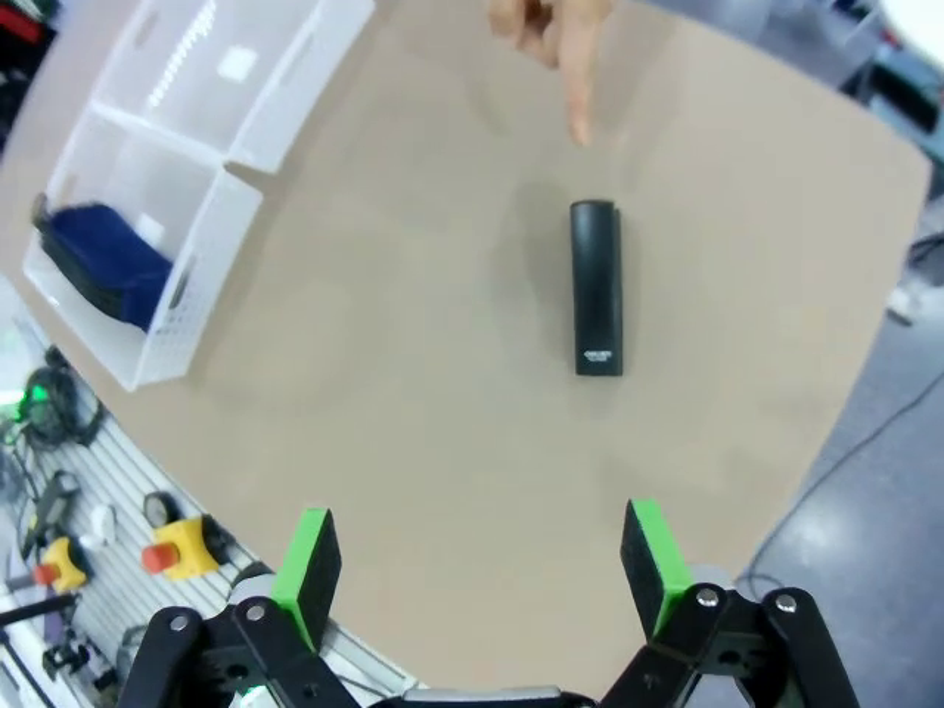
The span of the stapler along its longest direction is 11.2 centimeters.
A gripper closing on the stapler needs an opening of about 3.1 centimeters.
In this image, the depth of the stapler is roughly 32.4 centimeters.
